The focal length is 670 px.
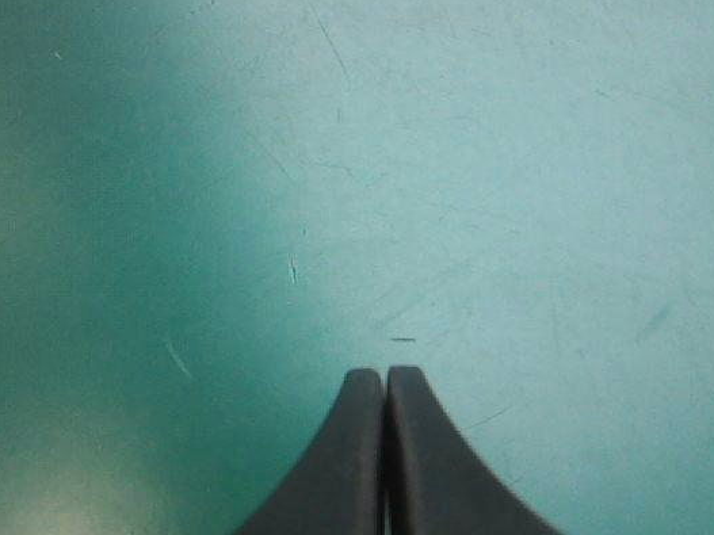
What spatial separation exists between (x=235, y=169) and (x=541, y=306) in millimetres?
135

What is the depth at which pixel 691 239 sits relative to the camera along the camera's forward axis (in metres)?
0.267

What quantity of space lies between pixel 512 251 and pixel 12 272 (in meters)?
0.195

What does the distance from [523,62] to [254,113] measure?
118 mm

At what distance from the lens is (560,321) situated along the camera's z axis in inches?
10.24

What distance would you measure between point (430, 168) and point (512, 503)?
0.688ft

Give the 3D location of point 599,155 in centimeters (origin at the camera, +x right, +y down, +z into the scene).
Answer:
(10.1, -4.7, 27.6)

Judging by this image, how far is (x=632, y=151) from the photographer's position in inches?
10.88

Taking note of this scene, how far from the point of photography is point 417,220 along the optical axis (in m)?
0.269

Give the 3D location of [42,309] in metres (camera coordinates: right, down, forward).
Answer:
(-0.119, 0.016, 0.262)

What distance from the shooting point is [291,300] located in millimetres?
262

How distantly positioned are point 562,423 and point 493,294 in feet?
0.177

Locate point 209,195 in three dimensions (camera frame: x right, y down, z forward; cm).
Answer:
(-6.0, -2.9, 27.2)

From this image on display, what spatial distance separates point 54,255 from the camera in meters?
0.267

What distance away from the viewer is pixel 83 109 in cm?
28.1

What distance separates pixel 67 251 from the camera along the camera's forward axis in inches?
10.51

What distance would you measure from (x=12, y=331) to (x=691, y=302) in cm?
26.1

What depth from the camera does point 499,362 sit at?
25.6 cm
